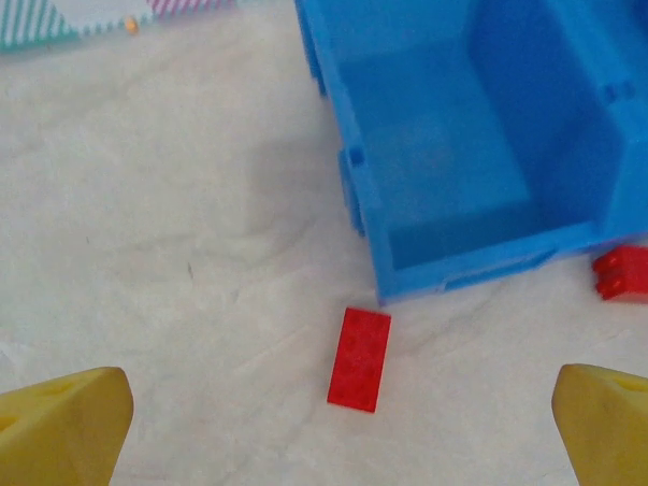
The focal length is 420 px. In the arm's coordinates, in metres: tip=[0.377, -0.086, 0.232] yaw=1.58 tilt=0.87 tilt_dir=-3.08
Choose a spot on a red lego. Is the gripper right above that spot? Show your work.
Red lego: pixel (359, 361)
Where the gripper would land: (358, 406)
Offset right in the image ~ 0.001 m
Offset up in the image ~ 0.027 m
Image right, in the arm's axes = (cos(yaw), sin(yaw)) = (cos(1.58), sin(1.58)) = (-0.009, 1.000)
Image up, in the arm's axes = (-sin(yaw), cos(yaw)) = (-1.000, -0.009)
Move = offset right * image right + offset up * image up = 0.001 * (-0.009, 1.000) + 0.027 * (-1.000, -0.009) = (-0.027, 0.001) m
New position = tip + move = (0.377, -0.086) + (-0.027, 0.001) = (0.350, -0.085) m
Distance to move = sqrt((-0.027)**2 + 0.001**2) = 0.027 m
Lined up (within 0.02 m)? 0.027 >= 0.02, so no
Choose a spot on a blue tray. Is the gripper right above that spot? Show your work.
Blue tray: pixel (509, 103)
Where the gripper would land: (358, 406)
Offset right in the image ~ 0.120 m
Offset up in the image ~ 0.209 m
Image right, in the arm's axes = (cos(yaw), sin(yaw)) = (cos(1.58), sin(1.58)) = (-0.009, 1.000)
Image up, in the arm's axes = (-sin(yaw), cos(yaw)) = (-1.000, -0.009)
Move = offset right * image right + offset up * image up = 0.120 * (-0.009, 1.000) + 0.209 * (-1.000, -0.009) = (-0.210, 0.118) m
New position = tip + move = (0.377, -0.086) + (-0.210, 0.118) = (0.167, 0.032) m
Distance to move = sqrt((-0.210)**2 + 0.118**2) = 0.241 m
Lined up (within 0.02 m)? 0.241 >= 0.02, so no
